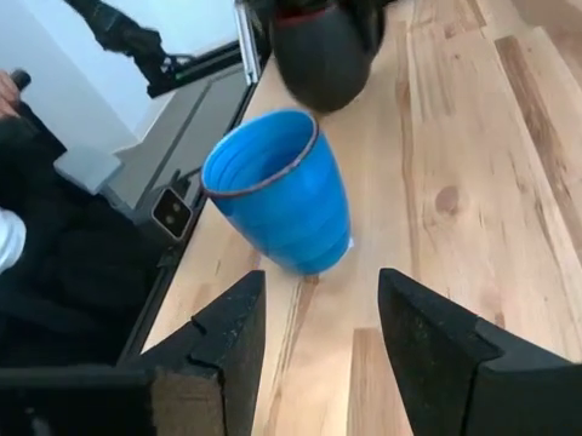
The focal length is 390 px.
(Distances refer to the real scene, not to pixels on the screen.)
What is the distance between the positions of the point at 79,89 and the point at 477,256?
324.7 centimetres

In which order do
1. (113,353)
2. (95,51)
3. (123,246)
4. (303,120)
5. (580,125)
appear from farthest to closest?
(95,51) → (123,246) → (113,353) → (580,125) → (303,120)

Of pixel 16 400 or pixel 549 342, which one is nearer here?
pixel 16 400

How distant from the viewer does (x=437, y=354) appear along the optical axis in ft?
0.24

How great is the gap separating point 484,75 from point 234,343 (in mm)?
407

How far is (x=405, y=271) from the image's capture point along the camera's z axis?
0.27 metres

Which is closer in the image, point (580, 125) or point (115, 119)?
point (580, 125)

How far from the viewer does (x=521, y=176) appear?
284 millimetres

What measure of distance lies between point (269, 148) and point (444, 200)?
0.14 meters

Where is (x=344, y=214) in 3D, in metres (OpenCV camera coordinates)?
(0.039, -0.002, 0.286)

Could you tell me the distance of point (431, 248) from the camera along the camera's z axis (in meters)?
0.28

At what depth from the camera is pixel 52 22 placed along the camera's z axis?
8.647 ft

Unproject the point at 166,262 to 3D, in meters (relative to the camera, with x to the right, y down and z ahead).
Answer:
(-0.124, 0.044, 0.391)

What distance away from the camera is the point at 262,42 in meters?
0.67

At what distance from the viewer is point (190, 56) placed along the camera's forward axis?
78.7 centimetres

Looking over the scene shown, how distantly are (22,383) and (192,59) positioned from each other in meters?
0.84

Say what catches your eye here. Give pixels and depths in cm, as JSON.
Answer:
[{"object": "blue mug", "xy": [281, 194], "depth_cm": 23.6}]

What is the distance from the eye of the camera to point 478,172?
0.997 ft
